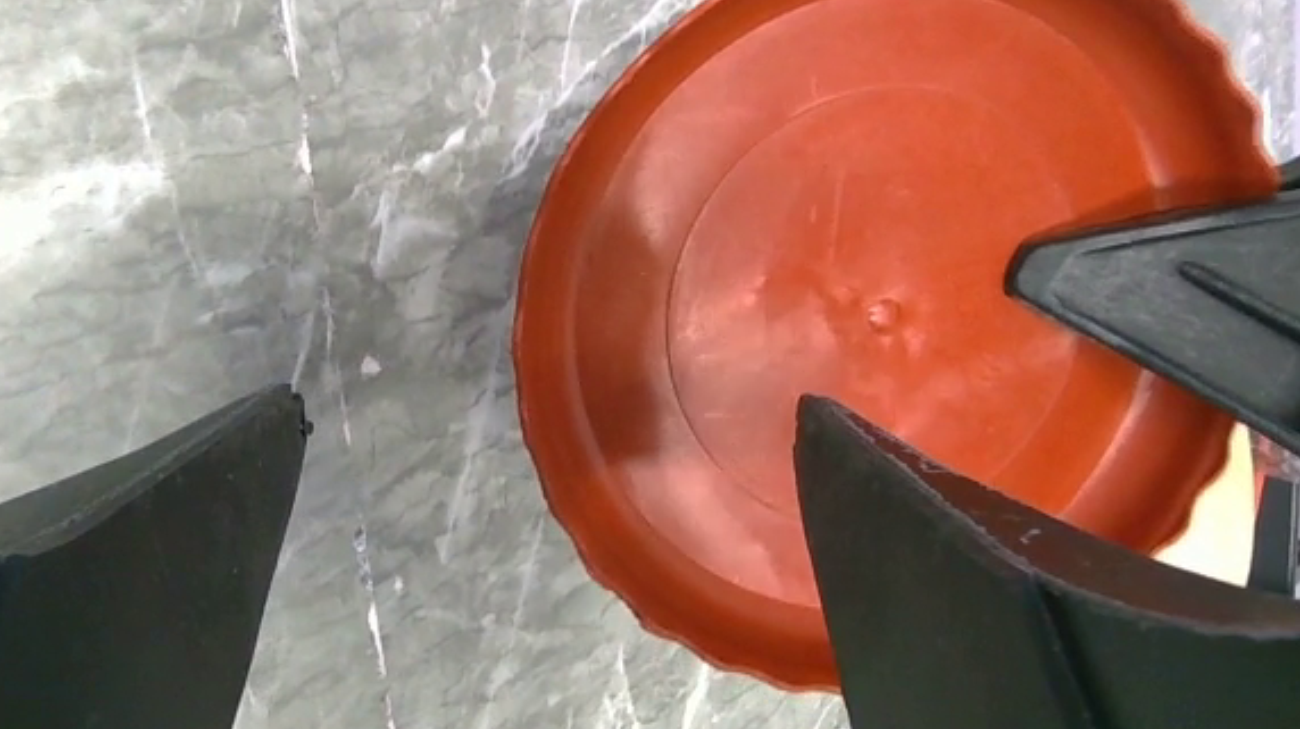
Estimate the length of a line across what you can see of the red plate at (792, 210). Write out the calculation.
Real size ≈ 17.4 cm
Edge pixels: (528, 442), (1255, 130)
Apparent size = √((1255 − 528)² + (442 − 130)²) = 791 px
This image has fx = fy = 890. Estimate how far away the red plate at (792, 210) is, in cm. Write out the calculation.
Distance from the camera = focal length × real size ÷ apparent size = 890 × 17.4 ÷ 791 = 19.6 cm
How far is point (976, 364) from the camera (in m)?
0.217
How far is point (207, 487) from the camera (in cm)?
11.2
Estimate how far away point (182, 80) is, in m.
0.207
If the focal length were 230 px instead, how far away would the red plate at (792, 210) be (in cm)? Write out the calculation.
Distance from the camera = focal length × real size ÷ apparent size = 230 × 17.4 ÷ 791 = 5.1 cm
